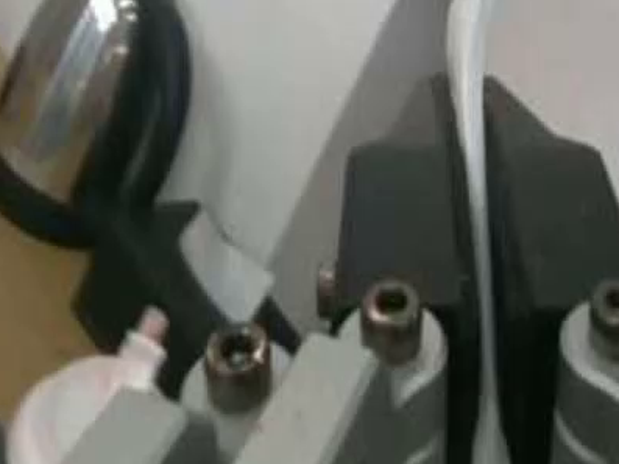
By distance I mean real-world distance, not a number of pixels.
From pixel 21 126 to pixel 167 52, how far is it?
6.80 inches

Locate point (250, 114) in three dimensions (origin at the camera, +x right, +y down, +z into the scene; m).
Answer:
(-0.061, -0.096, 0.821)

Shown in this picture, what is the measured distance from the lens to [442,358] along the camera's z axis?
0.09m

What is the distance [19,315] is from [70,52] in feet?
0.64

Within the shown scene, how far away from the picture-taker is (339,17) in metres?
0.74

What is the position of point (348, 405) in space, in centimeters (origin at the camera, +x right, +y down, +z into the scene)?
(0.4, 1.3, 7.7)

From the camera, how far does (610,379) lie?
8.2cm

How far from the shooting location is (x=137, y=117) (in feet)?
2.59

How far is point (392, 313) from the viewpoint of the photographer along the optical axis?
92 millimetres

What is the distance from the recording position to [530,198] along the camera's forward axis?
10.4 centimetres

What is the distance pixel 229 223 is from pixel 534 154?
742 mm

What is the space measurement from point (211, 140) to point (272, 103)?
0.09m

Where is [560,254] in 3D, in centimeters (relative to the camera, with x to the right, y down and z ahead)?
(3.2, 0.2, 9.5)

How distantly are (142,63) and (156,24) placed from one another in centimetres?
3.5

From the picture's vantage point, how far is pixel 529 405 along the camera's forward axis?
9.4cm

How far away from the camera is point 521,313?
91 mm

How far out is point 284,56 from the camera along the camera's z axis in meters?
0.79

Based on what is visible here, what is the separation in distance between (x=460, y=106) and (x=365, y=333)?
1.73 inches
